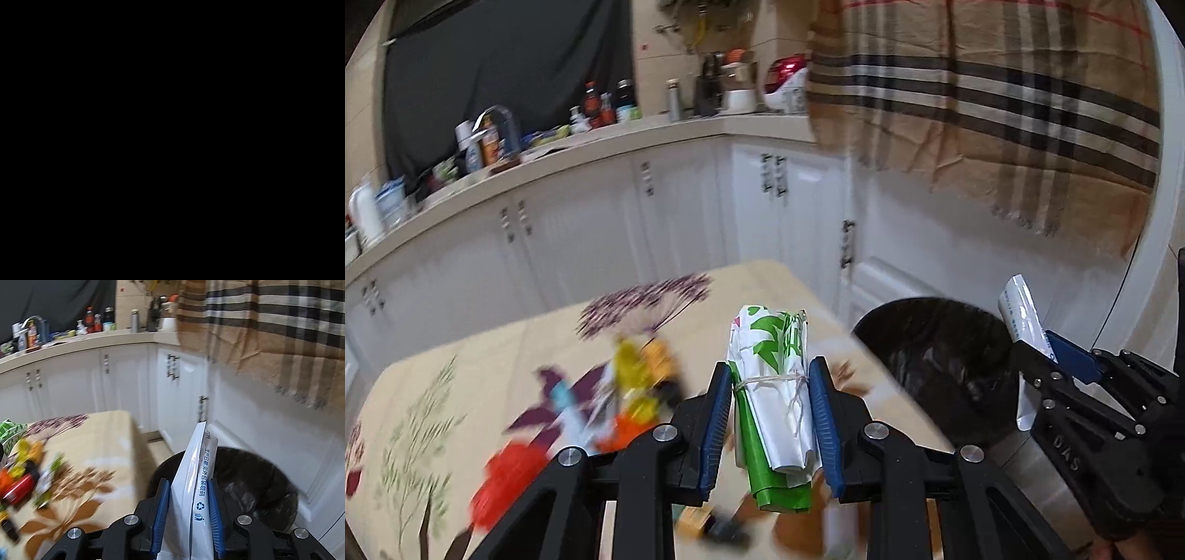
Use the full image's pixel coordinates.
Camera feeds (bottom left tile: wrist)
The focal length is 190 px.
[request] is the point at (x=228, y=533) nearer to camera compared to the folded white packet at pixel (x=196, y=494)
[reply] Yes
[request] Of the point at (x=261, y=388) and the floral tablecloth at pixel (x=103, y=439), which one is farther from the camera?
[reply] My answer is the point at (x=261, y=388).
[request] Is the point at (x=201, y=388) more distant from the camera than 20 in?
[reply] Yes
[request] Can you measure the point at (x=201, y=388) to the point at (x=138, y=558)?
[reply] Straight line: 67.8 cm.
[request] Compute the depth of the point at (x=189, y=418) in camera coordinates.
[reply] Depth: 84.8 cm.
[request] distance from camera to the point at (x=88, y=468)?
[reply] The point at (x=88, y=468) sits about 25.1 cm away.
